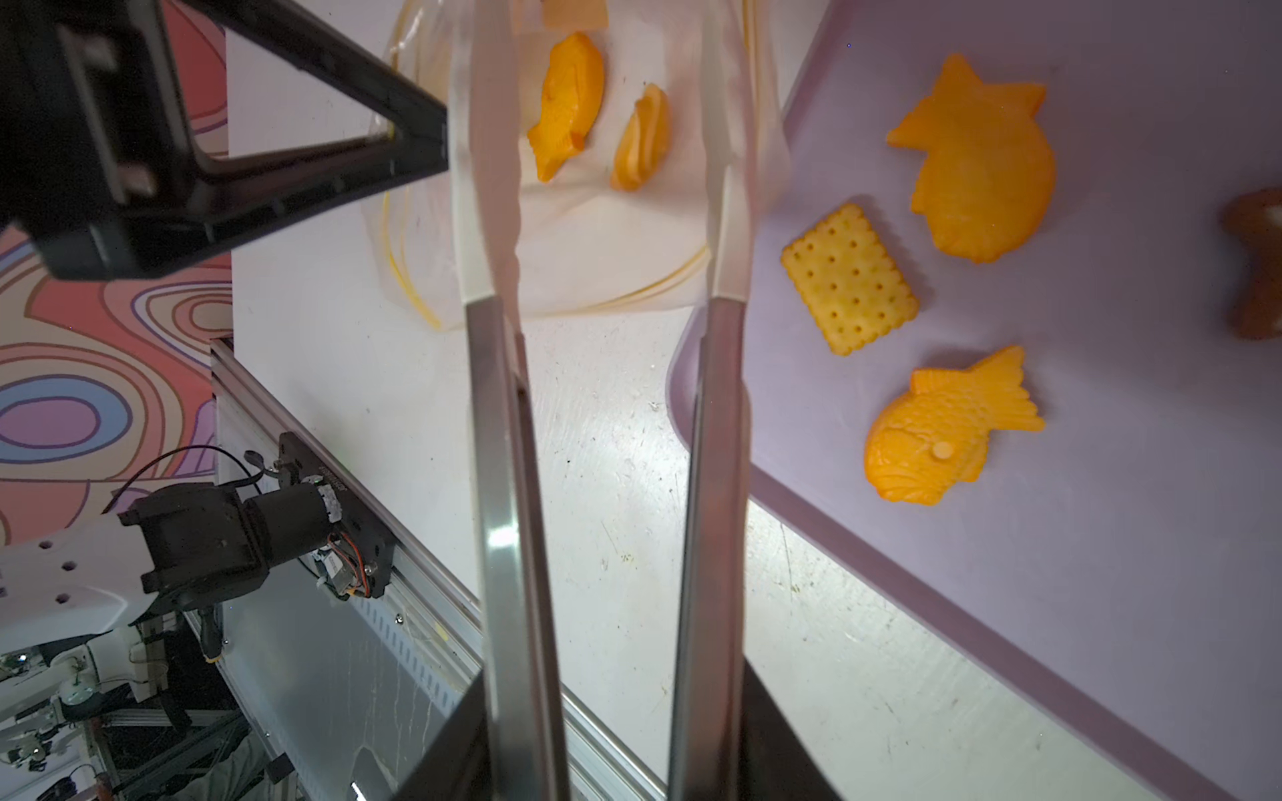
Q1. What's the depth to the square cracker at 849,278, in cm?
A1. I'd say 17.8 centimeters.

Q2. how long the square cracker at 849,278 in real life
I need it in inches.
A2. It's about 1.9 inches long.

